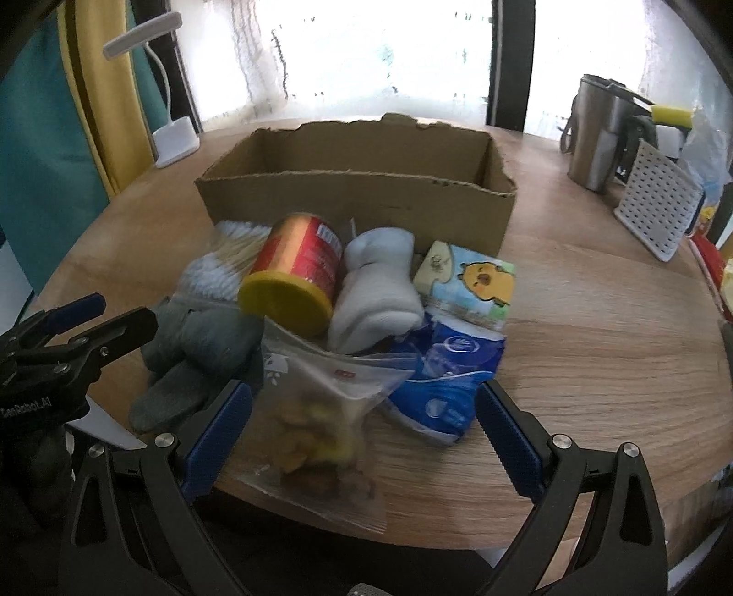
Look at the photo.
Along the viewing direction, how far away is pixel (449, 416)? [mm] 125 mm
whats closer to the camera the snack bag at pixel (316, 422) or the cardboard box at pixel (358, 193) the snack bag
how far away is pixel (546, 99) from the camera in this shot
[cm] 35.5 cm
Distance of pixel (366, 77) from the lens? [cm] 45.3 cm
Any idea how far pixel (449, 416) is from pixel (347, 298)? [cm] 8.3 cm
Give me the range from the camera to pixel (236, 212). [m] 0.223 m
